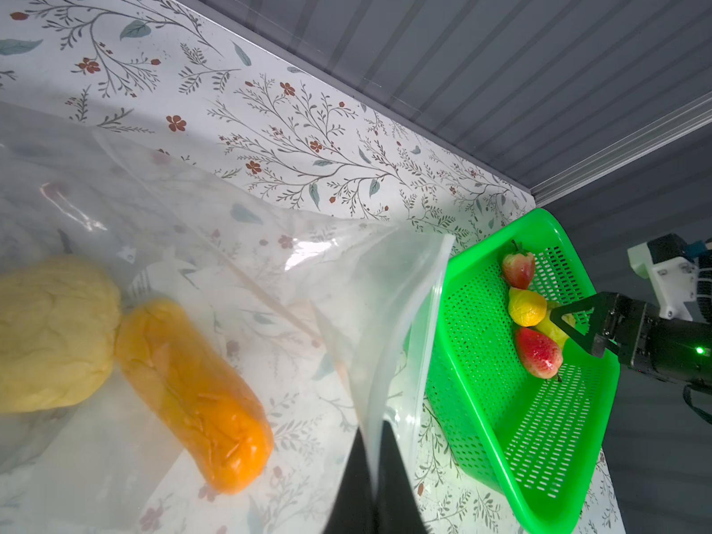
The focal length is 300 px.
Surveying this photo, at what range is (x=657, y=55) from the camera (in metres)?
0.431

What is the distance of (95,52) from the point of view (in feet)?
0.895

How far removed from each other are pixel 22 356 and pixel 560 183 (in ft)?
2.862

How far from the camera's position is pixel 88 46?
0.272 m

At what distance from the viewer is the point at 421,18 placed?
390mm

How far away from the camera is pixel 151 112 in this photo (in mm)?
283

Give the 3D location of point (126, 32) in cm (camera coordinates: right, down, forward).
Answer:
(-21.4, -20.5, 29.3)

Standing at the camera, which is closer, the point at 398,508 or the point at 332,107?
the point at 398,508

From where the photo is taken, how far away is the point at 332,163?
0.383 m

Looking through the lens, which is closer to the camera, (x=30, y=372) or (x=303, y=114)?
(x=30, y=372)

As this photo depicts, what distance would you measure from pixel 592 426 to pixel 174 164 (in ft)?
1.792

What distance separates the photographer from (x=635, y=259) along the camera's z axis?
1.092 ft

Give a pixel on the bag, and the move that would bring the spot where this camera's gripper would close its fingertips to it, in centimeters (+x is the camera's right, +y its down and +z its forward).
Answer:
[222,258], offset (-11.8, -5.7, 17.0)

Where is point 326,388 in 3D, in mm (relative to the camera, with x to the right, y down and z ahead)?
(-27, 110, 291)

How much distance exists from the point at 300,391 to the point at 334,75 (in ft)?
1.392

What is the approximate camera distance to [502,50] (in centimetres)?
42.5

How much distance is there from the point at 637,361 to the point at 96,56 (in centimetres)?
57.1

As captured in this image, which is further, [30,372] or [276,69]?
[276,69]
